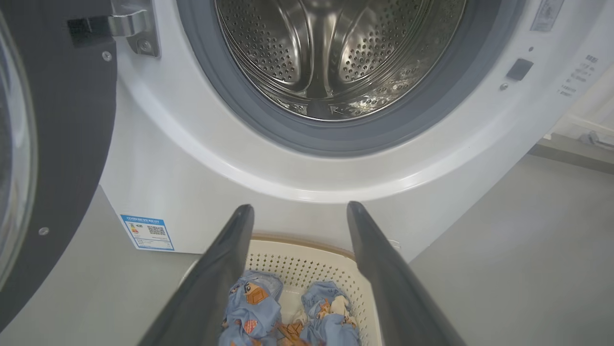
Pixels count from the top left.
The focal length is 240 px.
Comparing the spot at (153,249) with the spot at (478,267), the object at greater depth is the spot at (478,267).
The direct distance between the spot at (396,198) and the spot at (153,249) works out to 0.455 m.
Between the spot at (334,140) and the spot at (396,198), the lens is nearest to the spot at (334,140).
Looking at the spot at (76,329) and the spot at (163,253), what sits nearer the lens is the spot at (76,329).
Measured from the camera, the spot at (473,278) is 0.581 m away.
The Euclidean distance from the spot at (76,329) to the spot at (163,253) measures 0.166 m.
